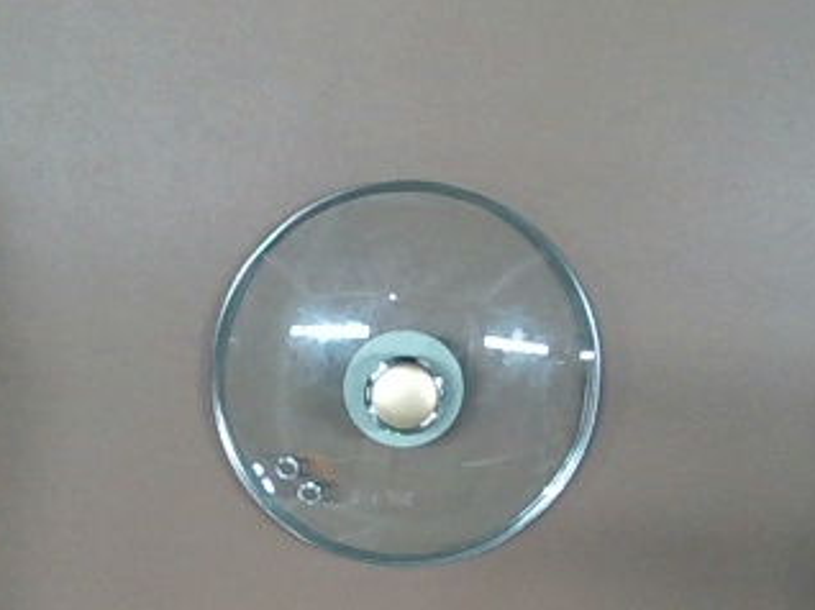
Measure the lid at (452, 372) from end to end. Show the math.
Real span ≈ 24.0 cm
Endpoints: (214, 372), (598, 372)
Span in pixels = 598 - 214 = 384 px
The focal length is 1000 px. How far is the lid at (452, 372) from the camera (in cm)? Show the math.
Depth = focal length × real span / span in pixels = 1000 × 24.0 / 384 = 62.5 cm
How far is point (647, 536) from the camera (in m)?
0.637
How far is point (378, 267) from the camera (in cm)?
61.1
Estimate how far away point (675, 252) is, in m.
0.604
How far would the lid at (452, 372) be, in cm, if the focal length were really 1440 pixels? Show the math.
Depth = focal length × real span / span in pixels = 1440 × 24.0 / 384 = 90.0 cm
